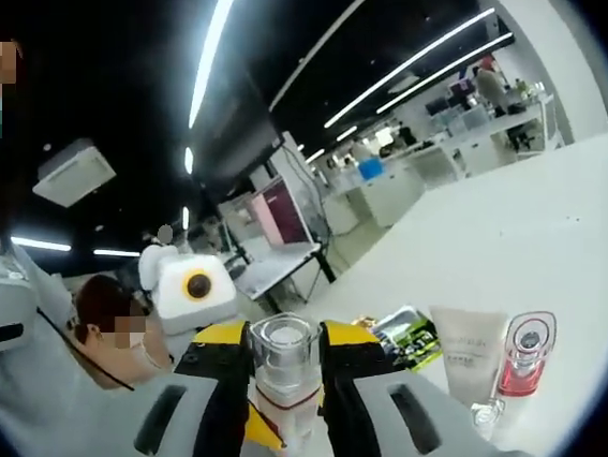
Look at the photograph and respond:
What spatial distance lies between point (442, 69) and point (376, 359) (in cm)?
541.5

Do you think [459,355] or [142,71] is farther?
[142,71]

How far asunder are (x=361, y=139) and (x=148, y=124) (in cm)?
409.1

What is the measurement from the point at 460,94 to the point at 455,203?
4.33m

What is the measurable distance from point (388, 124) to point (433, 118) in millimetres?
1083

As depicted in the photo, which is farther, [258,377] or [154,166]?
[154,166]

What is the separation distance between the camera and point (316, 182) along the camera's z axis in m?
4.49

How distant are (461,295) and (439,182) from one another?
70.28 inches

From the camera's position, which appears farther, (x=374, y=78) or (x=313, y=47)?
(x=374, y=78)

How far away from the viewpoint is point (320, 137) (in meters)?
4.78

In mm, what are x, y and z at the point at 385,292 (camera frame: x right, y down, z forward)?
(198, 154, 510)

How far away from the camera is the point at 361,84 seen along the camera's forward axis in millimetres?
3832

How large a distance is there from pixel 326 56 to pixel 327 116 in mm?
1788

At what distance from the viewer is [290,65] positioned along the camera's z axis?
101.67 inches

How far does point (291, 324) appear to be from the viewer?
0.11 metres

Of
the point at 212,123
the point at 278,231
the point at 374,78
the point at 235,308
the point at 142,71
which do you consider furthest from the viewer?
the point at 374,78

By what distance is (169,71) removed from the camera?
63.18 inches

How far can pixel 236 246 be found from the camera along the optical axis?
1.57 meters

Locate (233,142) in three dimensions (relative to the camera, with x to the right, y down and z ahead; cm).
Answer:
(-21.9, -27.2, 65.4)

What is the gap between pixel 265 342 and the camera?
9.6 cm

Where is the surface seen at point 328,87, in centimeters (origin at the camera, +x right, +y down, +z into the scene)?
(51.1, -263.7, 367.6)

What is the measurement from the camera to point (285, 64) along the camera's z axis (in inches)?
100.30

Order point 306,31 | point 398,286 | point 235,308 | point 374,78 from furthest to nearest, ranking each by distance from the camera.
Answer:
1. point 374,78
2. point 306,31
3. point 398,286
4. point 235,308
